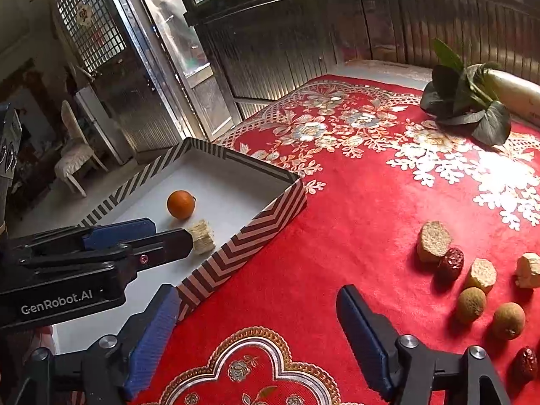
check: width of the orange < 44 mm?
yes
How far from the camera would you say the chunk is, in mm?
Close to 233 mm.
How far do you reckon the chunk near (202,242) is from the red floral cloth near (357,197), in mm?
Close to 156 mm.
Length of the straight line joining the orange near (181,204) and the chair near (73,150), in mm?
My estimate is 2990 mm.
Guess how far the red floral cloth is from the lens. (Unit: mm)
It's about 242 mm away.
